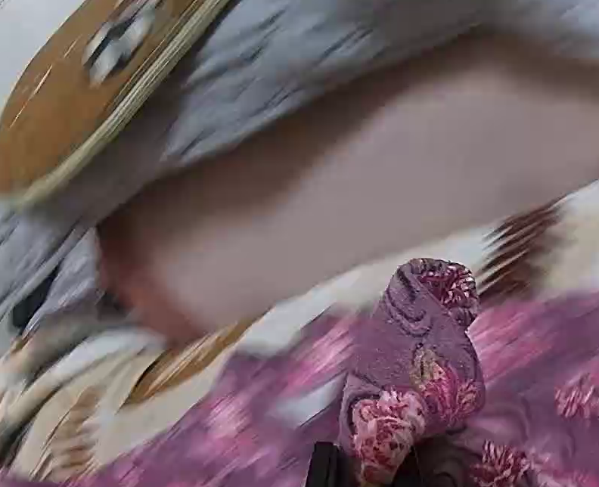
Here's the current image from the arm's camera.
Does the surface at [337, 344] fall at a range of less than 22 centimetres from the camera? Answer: no
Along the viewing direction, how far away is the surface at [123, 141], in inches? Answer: ~12.4 inches
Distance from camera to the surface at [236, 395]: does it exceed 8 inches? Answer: yes
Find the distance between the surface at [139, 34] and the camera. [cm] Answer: ~27.1 centimetres
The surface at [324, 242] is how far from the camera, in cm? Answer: ~39.0 centimetres
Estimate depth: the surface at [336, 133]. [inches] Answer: ~13.7 inches
